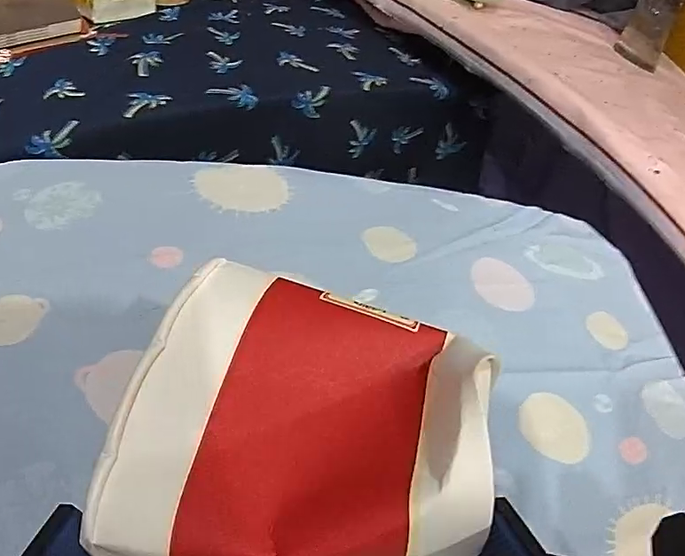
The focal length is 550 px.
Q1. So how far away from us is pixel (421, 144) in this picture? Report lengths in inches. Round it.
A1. ~28 in

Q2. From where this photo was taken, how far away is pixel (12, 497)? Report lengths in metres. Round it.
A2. ~0.18 m

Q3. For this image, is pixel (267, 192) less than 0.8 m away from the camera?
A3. yes

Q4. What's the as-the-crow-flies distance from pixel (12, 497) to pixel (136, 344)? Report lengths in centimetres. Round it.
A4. ~10 cm

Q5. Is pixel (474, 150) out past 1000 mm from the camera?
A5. no

